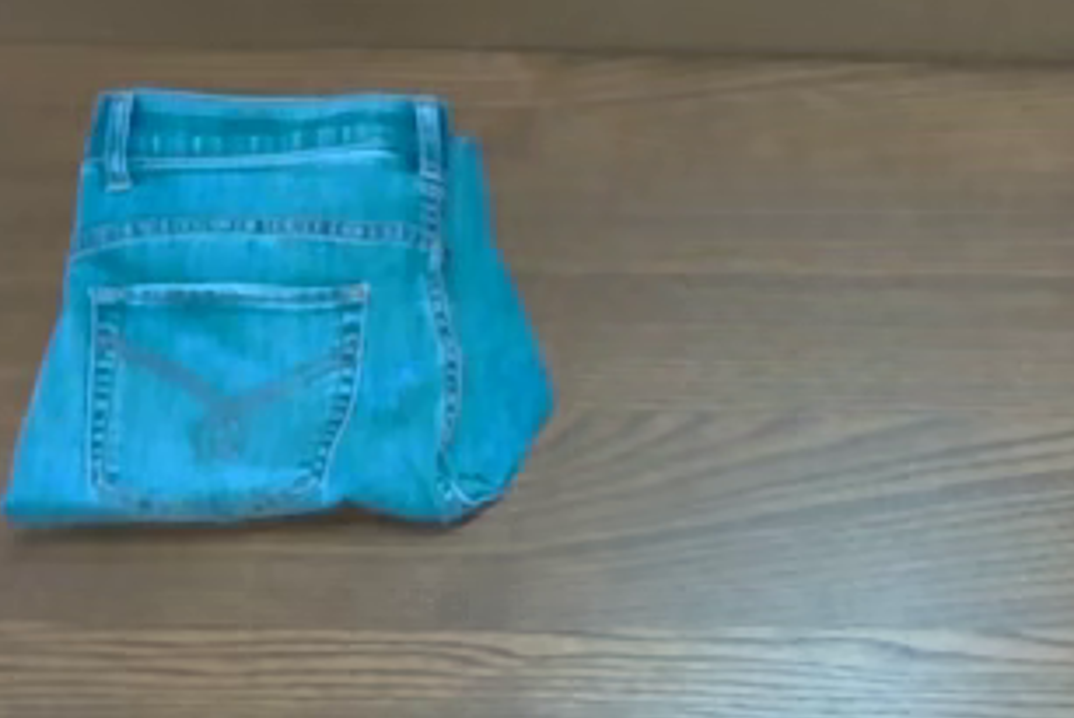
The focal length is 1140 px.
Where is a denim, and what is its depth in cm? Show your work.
Pixel: (292, 373)
Edges: (64, 308), (519, 308)
Apparent span = 519 - 64 = 455 px
True span ≈ 23.2 cm
Depth = focal length * true span / apparent span = 1140 * 23.2 / 455 = 58.1 cm
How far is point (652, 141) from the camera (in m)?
0.70
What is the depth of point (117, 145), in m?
0.59
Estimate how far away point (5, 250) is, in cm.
64.8
